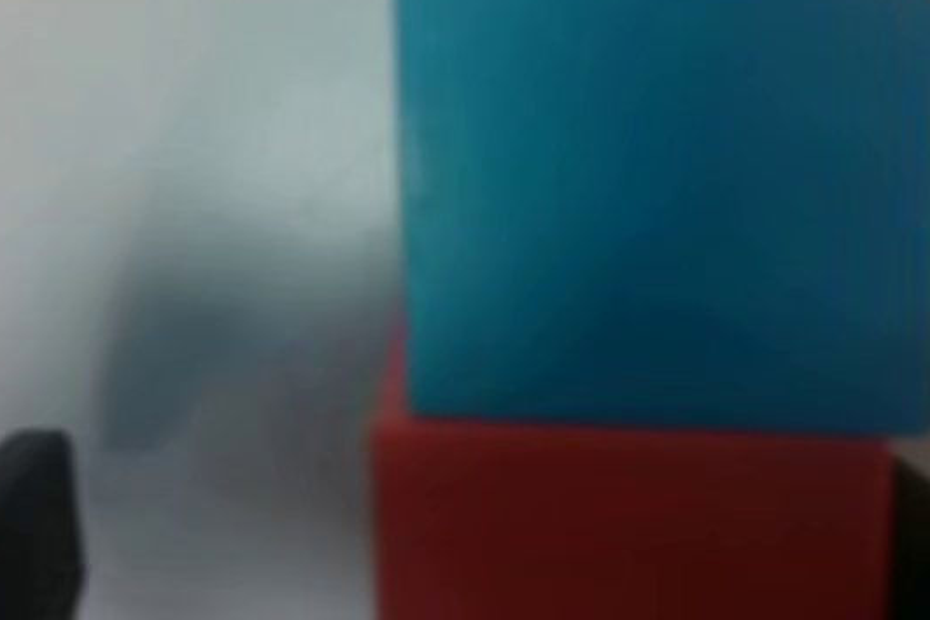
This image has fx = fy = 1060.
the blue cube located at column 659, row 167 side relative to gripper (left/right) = right
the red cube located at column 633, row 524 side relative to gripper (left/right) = right
